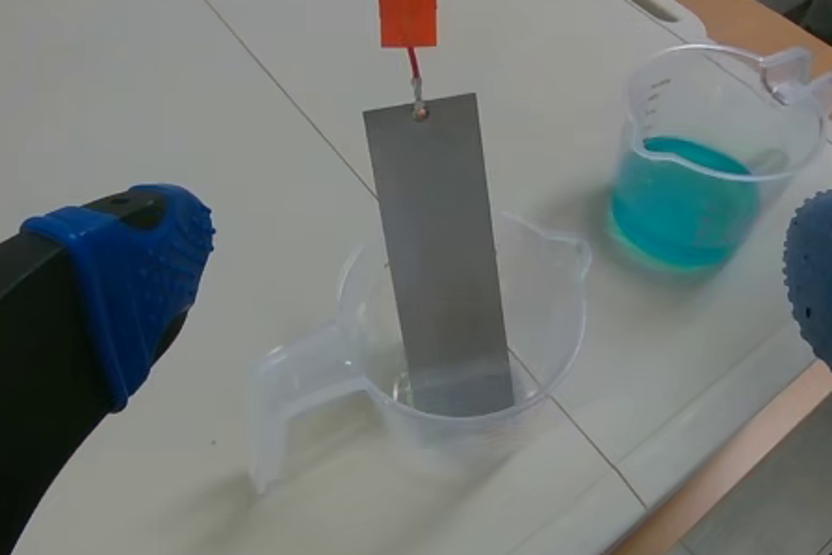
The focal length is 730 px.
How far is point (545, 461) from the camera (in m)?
0.324
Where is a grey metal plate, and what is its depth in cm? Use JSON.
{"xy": [437, 247], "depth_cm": 30.0}
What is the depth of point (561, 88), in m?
0.486
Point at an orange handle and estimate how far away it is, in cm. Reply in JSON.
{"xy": [407, 4], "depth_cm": 27.0}
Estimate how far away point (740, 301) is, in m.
0.382
